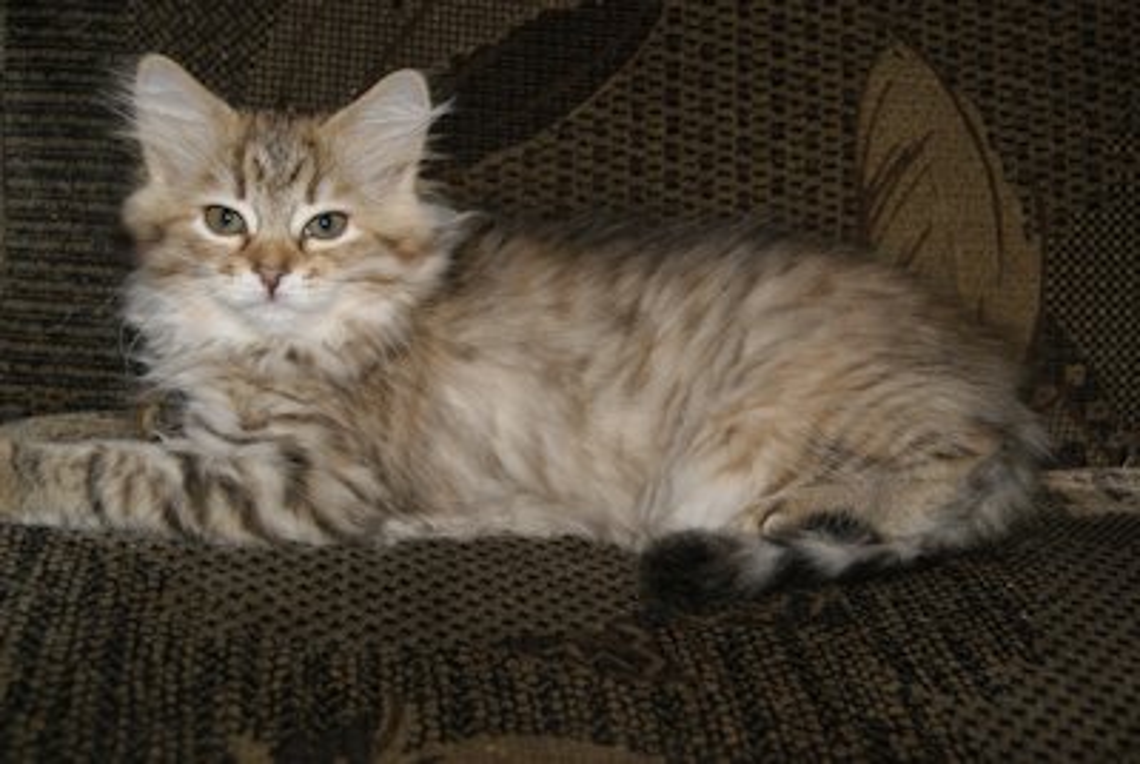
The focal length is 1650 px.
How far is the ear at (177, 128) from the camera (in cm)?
69.5
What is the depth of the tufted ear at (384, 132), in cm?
69.5
